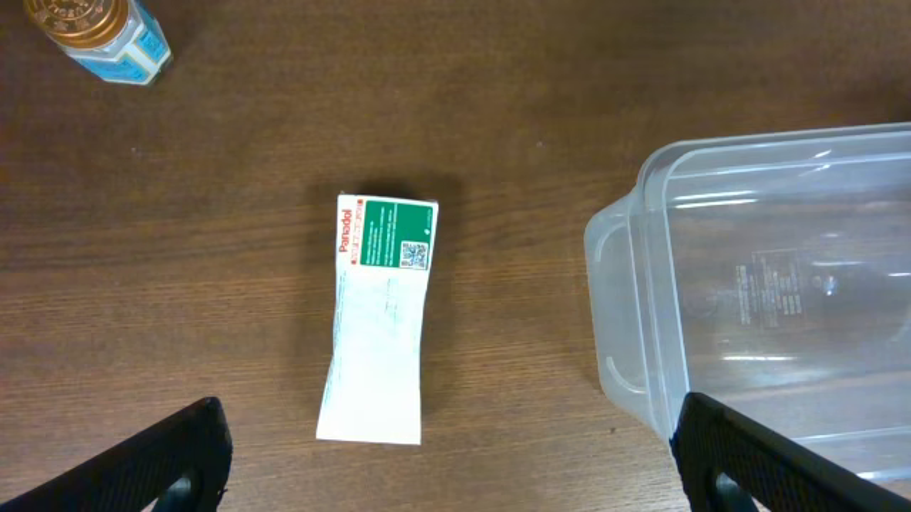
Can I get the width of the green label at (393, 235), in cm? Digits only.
3.3
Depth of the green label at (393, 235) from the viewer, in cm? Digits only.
23.2
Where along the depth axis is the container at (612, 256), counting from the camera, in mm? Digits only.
270
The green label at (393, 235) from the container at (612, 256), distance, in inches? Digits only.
5.1
